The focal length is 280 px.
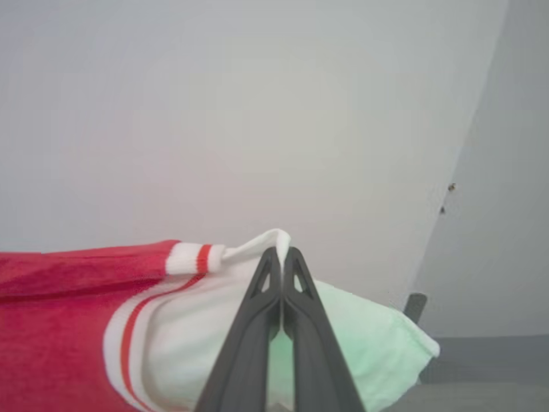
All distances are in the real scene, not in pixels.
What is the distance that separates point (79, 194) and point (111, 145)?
66 mm

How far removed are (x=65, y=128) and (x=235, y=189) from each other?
0.574 ft

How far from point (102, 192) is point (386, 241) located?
0.339 m

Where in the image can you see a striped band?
(194,258)

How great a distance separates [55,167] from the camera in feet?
0.925

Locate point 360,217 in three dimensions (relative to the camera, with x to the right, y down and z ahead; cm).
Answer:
(10.2, 1.3, 33.7)

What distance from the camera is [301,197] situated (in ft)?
1.019

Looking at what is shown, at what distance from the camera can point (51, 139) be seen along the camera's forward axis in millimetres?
272

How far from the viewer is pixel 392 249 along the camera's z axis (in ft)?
1.239

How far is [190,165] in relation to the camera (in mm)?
292

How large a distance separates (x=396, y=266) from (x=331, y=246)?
0.369 ft

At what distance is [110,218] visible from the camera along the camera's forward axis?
31.3 centimetres

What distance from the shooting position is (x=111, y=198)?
0.300m

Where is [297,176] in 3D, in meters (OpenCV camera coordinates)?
(0.024, -0.031, 0.302)

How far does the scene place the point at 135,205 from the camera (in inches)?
12.05
